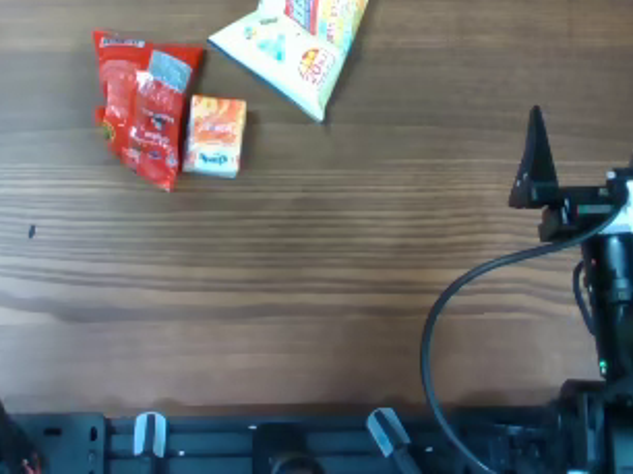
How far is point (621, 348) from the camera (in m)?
0.66
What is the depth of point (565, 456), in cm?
71.5
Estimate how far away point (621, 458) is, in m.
0.62
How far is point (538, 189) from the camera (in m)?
0.69
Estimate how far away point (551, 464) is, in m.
0.73
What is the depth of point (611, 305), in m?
0.67
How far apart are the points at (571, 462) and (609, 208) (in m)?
0.20
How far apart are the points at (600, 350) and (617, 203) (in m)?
0.10
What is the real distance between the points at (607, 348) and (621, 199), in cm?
10.6
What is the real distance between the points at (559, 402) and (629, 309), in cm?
12.1
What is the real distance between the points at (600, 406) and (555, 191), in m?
0.15
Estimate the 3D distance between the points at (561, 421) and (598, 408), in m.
0.06
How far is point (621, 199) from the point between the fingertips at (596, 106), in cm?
9.1
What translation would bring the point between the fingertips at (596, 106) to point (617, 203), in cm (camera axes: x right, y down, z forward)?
-0.9, 7.0, -6.3
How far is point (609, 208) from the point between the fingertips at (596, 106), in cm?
9.8
